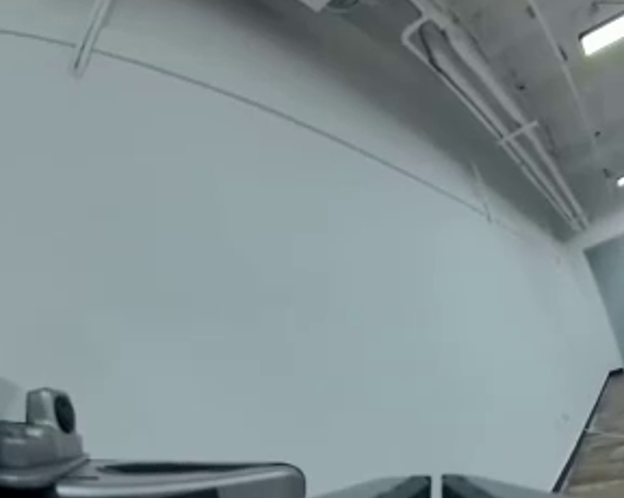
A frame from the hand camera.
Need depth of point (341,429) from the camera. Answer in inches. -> Around 34.4 in.
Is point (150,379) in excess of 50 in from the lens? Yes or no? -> No.
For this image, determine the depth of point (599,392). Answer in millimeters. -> Around 2705 mm.
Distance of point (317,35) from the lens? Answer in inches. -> Around 74.3 in.
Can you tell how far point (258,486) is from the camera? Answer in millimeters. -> Around 124 mm.
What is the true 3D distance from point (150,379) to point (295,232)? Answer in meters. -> Around 0.630 m.
